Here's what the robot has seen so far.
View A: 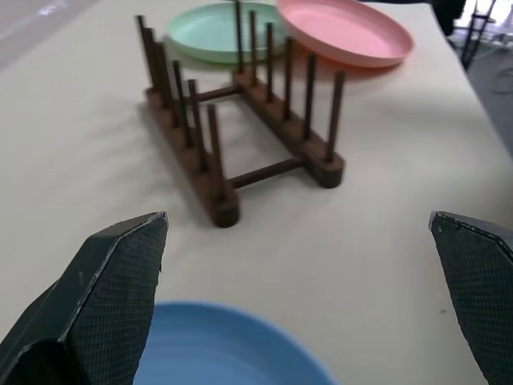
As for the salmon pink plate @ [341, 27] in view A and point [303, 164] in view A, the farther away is the salmon pink plate @ [341, 27] in view A.
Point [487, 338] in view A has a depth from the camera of 0.08 meters.
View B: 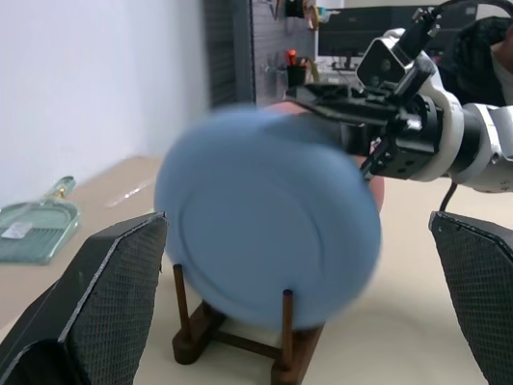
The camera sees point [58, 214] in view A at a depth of 0.30 meters.
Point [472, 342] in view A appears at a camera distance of 0.08 meters.
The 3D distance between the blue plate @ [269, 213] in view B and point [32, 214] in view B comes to 0.48 meters.
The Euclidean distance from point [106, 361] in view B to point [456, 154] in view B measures 0.27 meters.
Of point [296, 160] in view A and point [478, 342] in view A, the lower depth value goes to point [478, 342] in view A.
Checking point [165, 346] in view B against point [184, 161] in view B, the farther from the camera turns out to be point [165, 346] in view B.
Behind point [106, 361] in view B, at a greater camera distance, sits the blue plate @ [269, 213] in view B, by 0.20 meters.
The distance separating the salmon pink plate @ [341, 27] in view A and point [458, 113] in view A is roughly 0.25 meters.
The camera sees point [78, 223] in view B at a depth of 0.59 meters.
